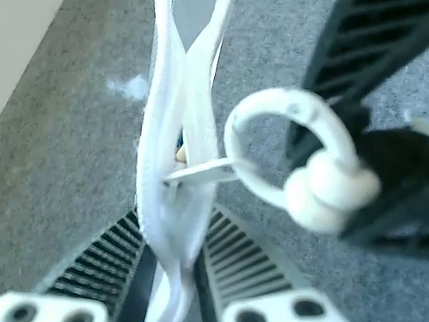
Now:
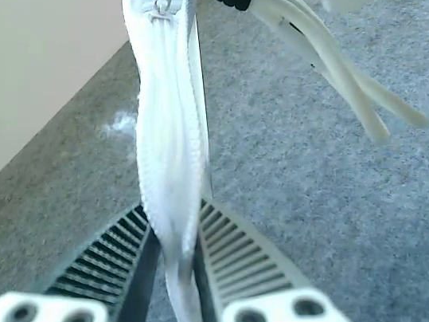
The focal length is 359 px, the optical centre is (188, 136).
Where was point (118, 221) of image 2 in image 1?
on the gripper
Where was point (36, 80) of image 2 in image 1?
out of view
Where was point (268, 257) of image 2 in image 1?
on the gripper
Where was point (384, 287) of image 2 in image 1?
[383, 255]
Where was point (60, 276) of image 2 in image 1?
on the gripper
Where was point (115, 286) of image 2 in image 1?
on the gripper
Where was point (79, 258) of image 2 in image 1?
on the gripper
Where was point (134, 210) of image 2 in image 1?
on the gripper
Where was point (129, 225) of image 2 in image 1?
on the gripper
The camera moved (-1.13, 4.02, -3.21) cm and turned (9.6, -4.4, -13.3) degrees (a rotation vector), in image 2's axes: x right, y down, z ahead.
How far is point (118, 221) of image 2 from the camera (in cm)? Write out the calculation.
Same point in image 1: it moves with the camera, so can't triangulate
Estimated depth ≈ 10.9 cm
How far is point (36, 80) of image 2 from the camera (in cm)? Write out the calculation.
Same point in image 1: out of view, so can't triangulate
Estimated depth ≈ 50.0 cm
